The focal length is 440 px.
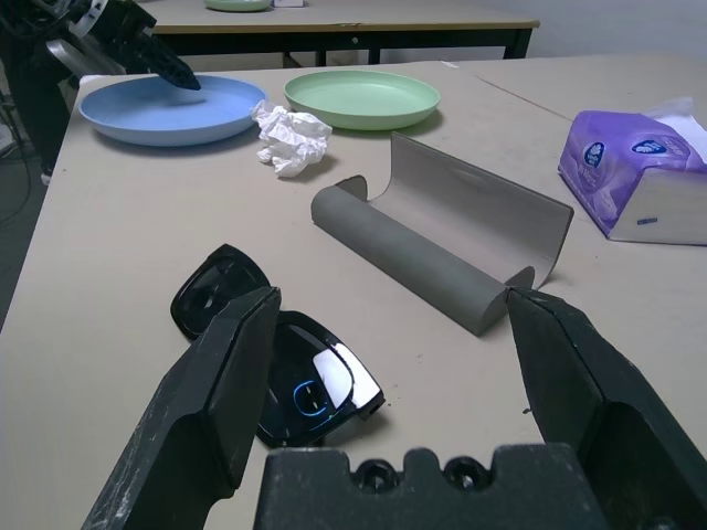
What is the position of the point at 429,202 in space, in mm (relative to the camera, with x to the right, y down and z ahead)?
(63, -47, 340)

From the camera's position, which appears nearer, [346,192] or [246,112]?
[346,192]

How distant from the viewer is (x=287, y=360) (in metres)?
0.204

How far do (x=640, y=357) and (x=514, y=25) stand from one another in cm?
128.9

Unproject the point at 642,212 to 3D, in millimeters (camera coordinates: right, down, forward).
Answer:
(215, -37, 316)

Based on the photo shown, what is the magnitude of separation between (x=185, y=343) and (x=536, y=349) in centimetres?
17.4

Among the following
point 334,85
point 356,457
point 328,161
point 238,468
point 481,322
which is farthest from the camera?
point 334,85

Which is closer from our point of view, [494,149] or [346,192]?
[346,192]

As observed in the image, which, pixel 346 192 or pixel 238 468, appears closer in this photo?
pixel 238 468

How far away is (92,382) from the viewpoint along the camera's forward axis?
0.198 meters

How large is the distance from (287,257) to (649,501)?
237 millimetres

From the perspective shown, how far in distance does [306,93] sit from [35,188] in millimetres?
1864

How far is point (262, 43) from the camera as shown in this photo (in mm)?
1092

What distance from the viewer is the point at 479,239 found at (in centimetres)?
31.3

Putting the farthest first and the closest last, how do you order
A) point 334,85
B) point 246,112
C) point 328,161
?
1. point 334,85
2. point 246,112
3. point 328,161

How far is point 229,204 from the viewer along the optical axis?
13.24 inches

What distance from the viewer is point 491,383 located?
213 millimetres

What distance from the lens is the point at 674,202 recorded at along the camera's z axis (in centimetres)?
30.9

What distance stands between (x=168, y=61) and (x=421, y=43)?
2.962 ft

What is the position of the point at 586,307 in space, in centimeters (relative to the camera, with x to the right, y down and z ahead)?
(14.5, 2.7, 26.4)

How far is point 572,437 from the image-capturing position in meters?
0.085

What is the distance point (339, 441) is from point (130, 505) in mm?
133

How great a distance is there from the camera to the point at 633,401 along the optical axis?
0.075 m
